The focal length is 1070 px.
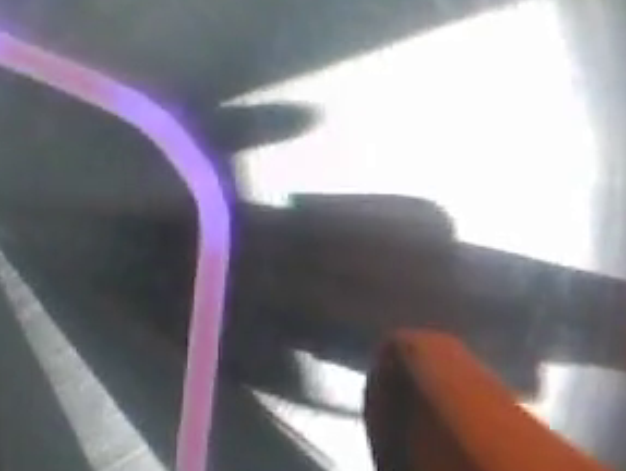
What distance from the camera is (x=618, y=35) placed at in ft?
0.58

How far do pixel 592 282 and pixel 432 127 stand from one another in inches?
1.40

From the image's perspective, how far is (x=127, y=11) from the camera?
183 mm

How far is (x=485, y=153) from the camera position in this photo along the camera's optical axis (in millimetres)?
183

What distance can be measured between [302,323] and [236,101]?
4.0 cm

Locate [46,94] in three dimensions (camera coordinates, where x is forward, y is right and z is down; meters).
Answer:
(0.186, -0.047, -0.025)

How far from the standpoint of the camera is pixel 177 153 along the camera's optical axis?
0.19m

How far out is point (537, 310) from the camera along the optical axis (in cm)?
18.6

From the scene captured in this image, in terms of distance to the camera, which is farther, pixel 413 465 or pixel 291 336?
pixel 291 336

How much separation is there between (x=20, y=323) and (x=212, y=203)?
0.04 m

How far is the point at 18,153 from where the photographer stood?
0.19 m

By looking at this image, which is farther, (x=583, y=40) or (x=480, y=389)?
(x=583, y=40)

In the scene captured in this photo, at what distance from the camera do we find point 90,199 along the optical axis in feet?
0.62

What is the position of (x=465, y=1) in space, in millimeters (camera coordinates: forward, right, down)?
(180, 25, -39)

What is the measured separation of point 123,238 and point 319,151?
0.125ft

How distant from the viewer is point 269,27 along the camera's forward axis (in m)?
0.18

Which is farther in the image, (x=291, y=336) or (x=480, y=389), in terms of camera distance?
(x=291, y=336)

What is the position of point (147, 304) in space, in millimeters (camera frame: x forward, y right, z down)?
(190, -29, 12)

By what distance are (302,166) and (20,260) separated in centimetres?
5.4

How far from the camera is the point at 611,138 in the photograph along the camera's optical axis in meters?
0.18
